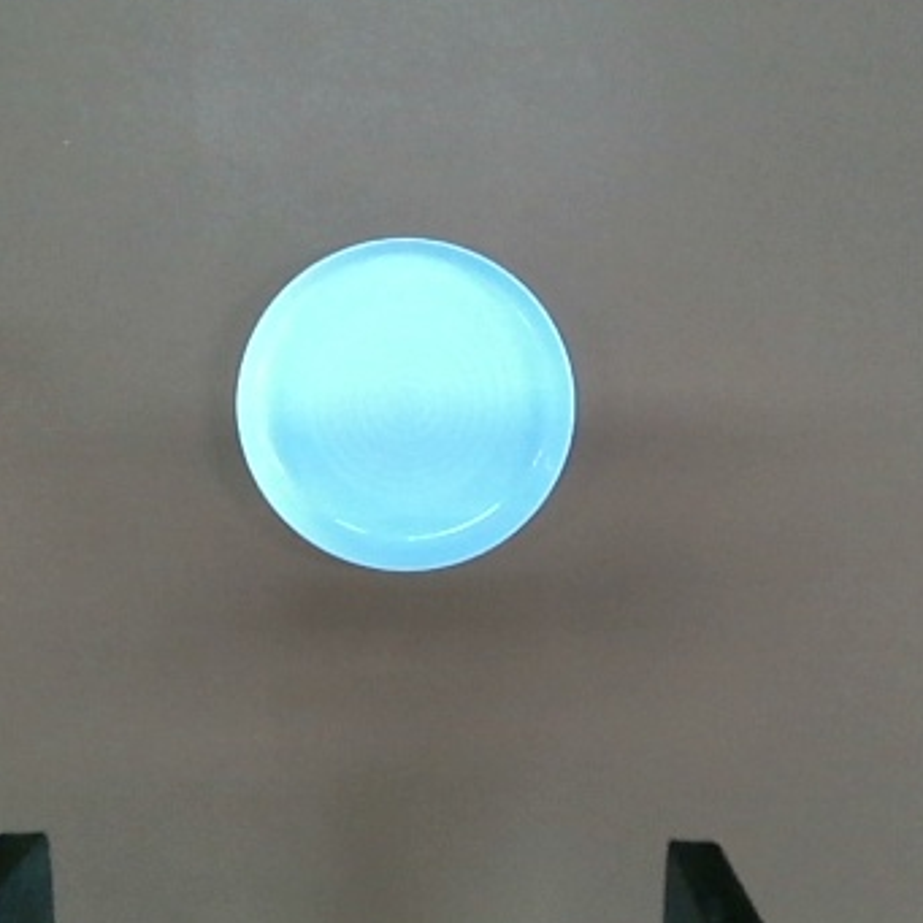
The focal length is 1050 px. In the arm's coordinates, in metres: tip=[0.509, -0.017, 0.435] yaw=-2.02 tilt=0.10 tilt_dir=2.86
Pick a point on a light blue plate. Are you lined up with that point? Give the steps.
Light blue plate: at (404, 377)
Spot straight below the gripper: (396, 422)
Error right in the image ≈ 0.005 m
Error up in the image ≈ 0.025 m
Image right, in the arm's axes = (cos(yaw), sin(yaw)) = (cos(-2.02), sin(-2.02)) = (-0.434, -0.901)
Image up, in the arm's axes = (-sin(yaw), cos(yaw)) = (0.901, -0.434)
Move = error right × image right + error up × image up = 0.005 × (-0.434, -0.901) + 0.025 × (0.901, -0.434) = (0.020, -0.015) m
New position = tip + move = (0.509, -0.017) + (0.020, -0.015) = (0.529, -0.032) m
Distance to move = √(0.020² + (-0.015)²) = 0.025 m
Lined up (within 0.02 m)? 0.025 ≥ 0.02, so no
